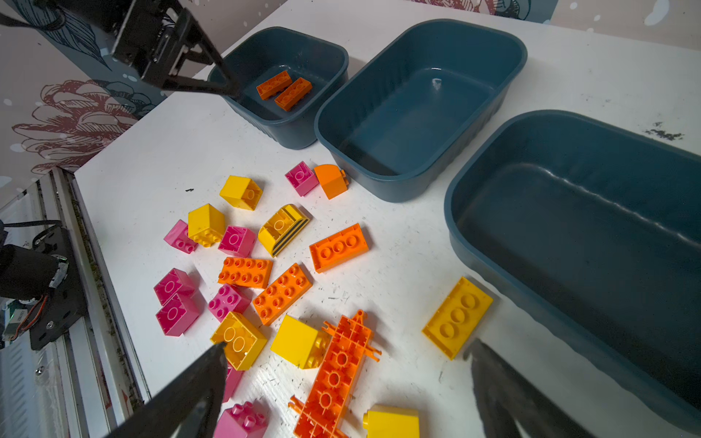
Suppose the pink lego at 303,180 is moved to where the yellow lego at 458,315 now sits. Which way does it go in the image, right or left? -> Right
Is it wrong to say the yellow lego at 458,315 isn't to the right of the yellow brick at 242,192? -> Yes
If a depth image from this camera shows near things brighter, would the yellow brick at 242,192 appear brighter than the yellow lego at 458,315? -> No
